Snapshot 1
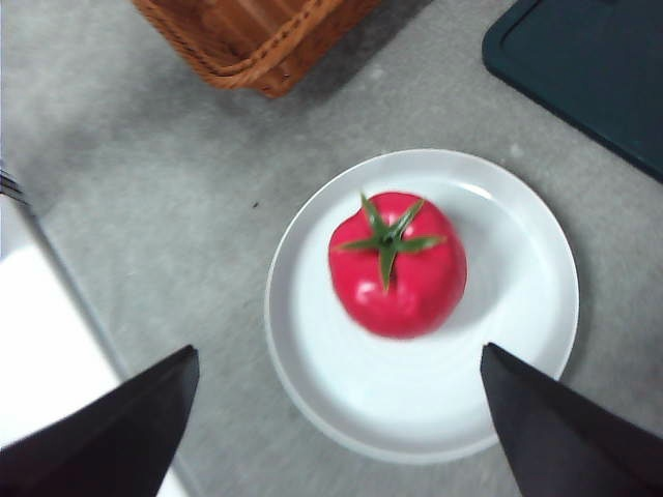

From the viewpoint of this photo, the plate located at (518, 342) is 26.6 cm away.
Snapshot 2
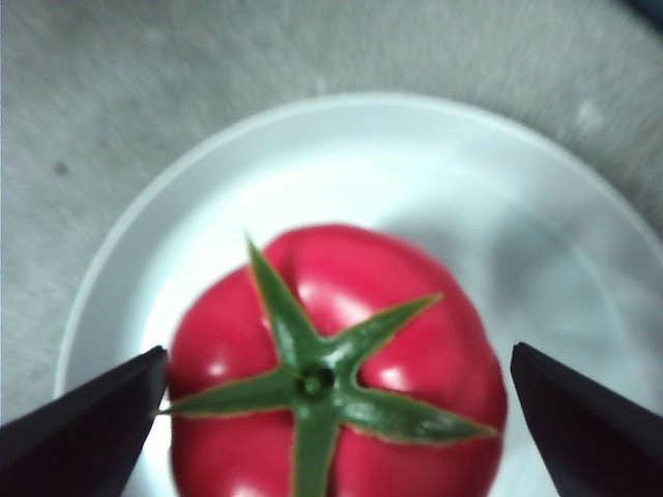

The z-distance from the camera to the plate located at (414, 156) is 15.0 cm.
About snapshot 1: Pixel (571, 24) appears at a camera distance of 31.7 cm.
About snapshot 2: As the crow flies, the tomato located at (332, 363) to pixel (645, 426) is 5.5 cm.
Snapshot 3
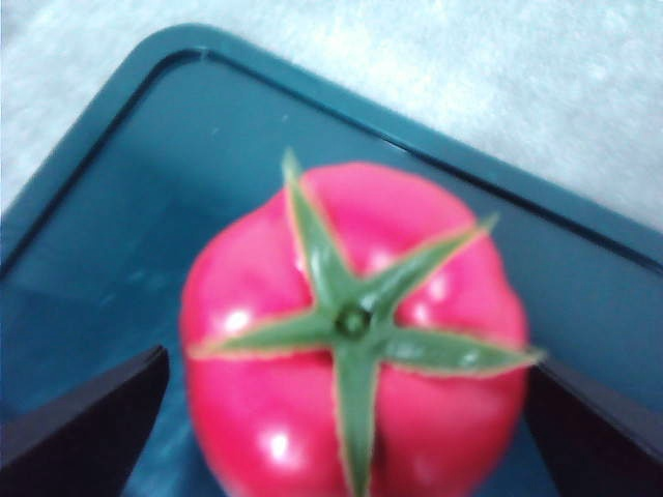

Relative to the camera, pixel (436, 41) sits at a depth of 17.7 cm.
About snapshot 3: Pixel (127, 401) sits 10.3 cm from the camera.
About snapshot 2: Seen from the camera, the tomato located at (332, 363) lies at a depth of 8.6 cm.
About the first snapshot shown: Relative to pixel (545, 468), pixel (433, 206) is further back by 16.0 cm.
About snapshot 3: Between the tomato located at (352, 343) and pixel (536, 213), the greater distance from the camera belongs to pixel (536, 213).
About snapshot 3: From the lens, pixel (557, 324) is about 14.5 cm away.
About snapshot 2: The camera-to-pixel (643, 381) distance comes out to 13.2 cm.
